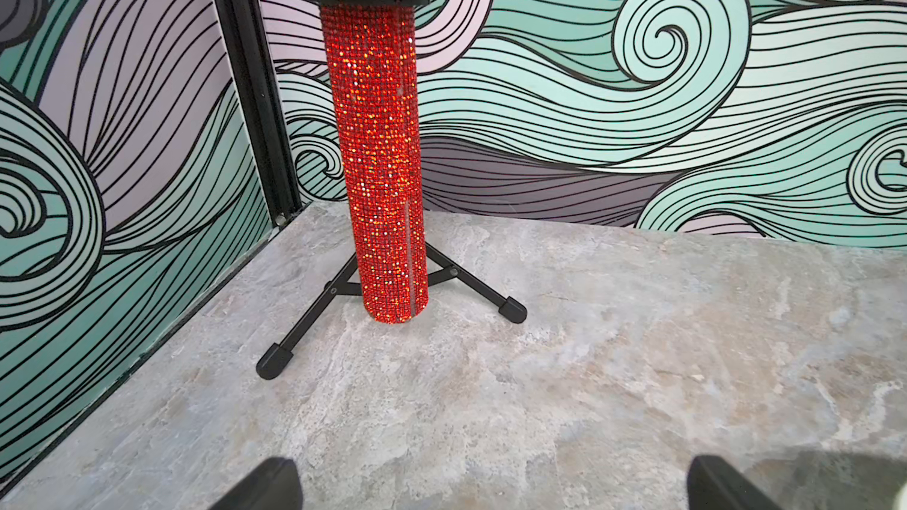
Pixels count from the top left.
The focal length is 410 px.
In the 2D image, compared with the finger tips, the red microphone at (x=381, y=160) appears higher.
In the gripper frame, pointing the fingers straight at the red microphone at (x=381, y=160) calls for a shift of 0.06 meters to the left and 0.03 meters up.
